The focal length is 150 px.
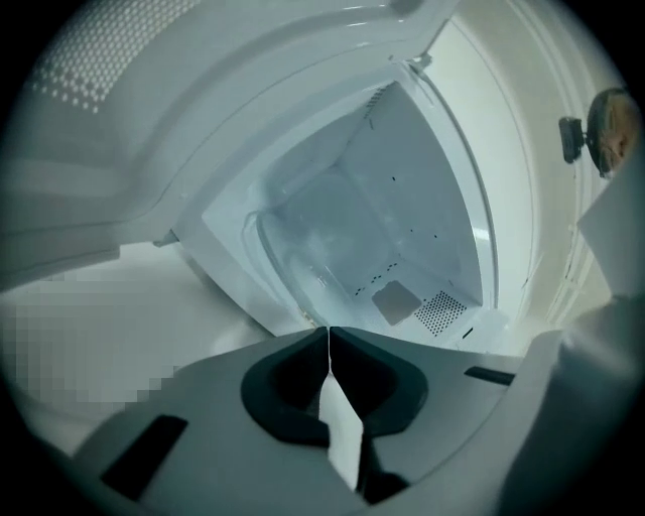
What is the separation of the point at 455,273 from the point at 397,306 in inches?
4.26

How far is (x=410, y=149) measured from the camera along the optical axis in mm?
120

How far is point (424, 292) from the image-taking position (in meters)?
0.226

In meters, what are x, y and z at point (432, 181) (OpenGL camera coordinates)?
(0.113, 0.078, -0.130)

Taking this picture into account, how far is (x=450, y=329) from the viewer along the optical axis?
0.558 ft

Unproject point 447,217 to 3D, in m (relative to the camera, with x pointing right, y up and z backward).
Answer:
(0.143, 0.045, -0.144)

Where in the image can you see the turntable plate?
(284, 264)

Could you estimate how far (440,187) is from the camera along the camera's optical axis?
127 millimetres

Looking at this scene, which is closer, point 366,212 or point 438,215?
point 438,215

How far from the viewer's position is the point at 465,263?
16.0 cm

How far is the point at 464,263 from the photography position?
16.2 cm

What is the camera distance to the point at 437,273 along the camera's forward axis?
0.731 feet

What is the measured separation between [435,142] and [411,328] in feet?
0.799

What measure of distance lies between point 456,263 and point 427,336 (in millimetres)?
113

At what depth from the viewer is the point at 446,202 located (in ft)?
0.433

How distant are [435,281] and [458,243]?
0.094 metres

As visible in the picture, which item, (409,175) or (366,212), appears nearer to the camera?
(409,175)
